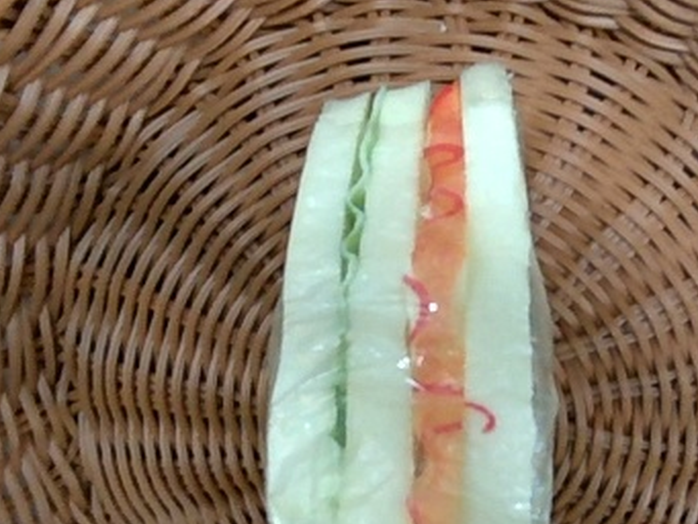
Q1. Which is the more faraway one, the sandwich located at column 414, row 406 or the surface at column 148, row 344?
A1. The surface at column 148, row 344

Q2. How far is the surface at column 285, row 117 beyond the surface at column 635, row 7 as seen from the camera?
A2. 3.4 centimetres

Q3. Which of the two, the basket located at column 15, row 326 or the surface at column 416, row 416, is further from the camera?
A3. The basket located at column 15, row 326

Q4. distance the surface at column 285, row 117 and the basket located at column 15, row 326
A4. 9.3 centimetres

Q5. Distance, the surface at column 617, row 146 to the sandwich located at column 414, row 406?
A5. 9.9 centimetres

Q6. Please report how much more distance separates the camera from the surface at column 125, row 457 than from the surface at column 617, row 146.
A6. 4.0 centimetres

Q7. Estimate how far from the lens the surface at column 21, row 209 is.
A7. 21.9 centimetres

